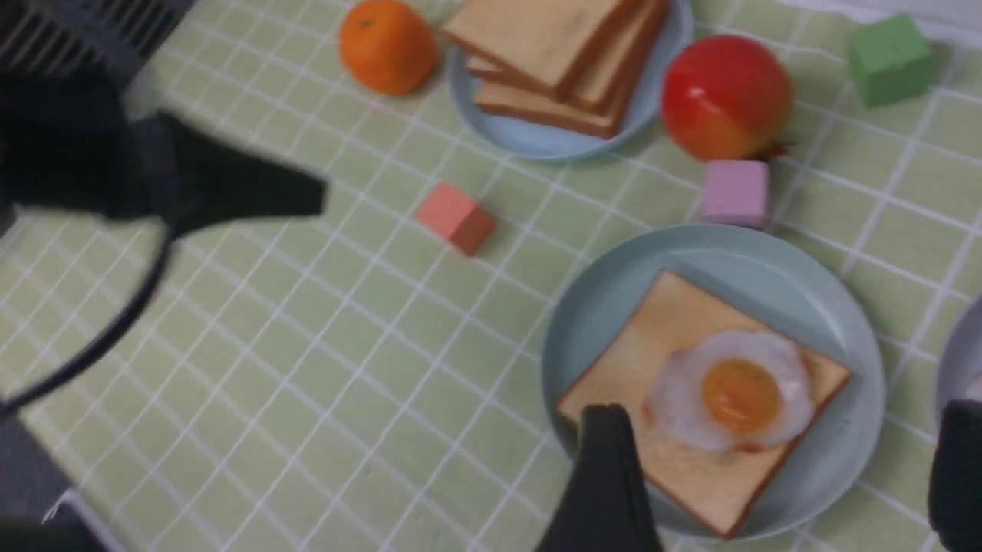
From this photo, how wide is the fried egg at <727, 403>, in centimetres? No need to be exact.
Around 8 centimetres, I'd say.
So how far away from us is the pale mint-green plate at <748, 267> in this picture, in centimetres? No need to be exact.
42 centimetres from the camera.
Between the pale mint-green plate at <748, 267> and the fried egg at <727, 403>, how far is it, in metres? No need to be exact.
Just about 0.10 metres.
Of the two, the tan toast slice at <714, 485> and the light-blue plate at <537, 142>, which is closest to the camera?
The tan toast slice, by the look of it.
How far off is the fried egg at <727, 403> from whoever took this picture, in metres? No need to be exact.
0.37 metres or so.
